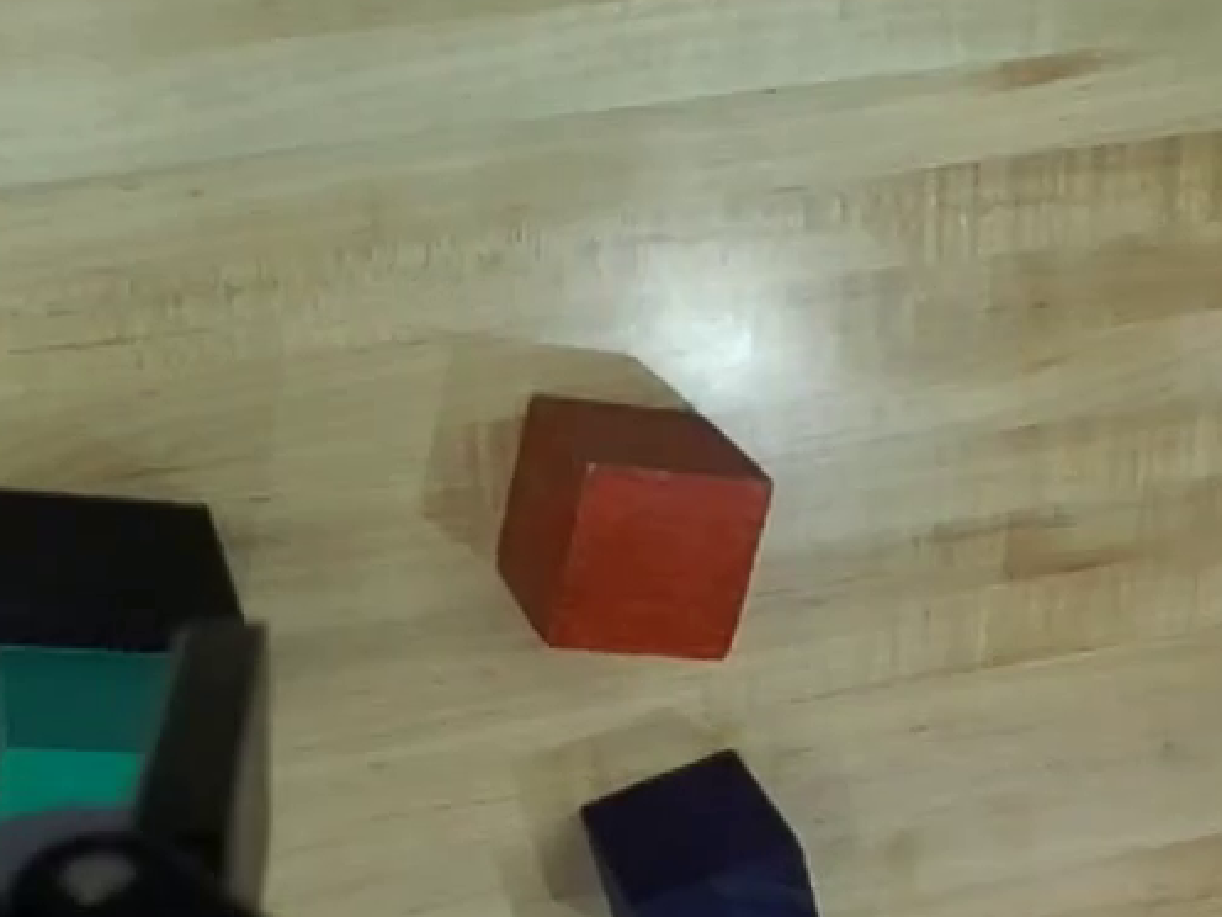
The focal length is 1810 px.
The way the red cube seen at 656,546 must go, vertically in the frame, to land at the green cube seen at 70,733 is down.
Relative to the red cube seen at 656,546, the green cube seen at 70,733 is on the left in the image.
